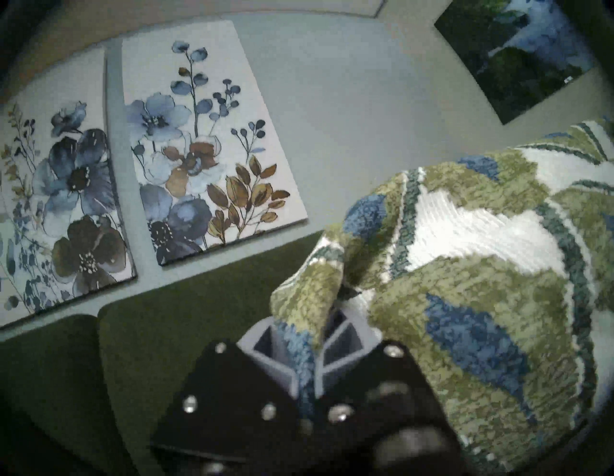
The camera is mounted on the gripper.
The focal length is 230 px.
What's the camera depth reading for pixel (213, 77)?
Its depth is about 100.1 centimetres.

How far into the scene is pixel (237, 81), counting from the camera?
Roughly 103.3 centimetres.

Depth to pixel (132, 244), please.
It's 80.5 centimetres away.

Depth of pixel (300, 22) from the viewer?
It's 130.3 centimetres away.

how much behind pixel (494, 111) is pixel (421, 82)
About 35.0 centimetres further away.

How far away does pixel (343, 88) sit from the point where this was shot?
Close to 125.7 centimetres.

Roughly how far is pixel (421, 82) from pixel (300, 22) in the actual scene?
Somewhere around 92.4 centimetres.

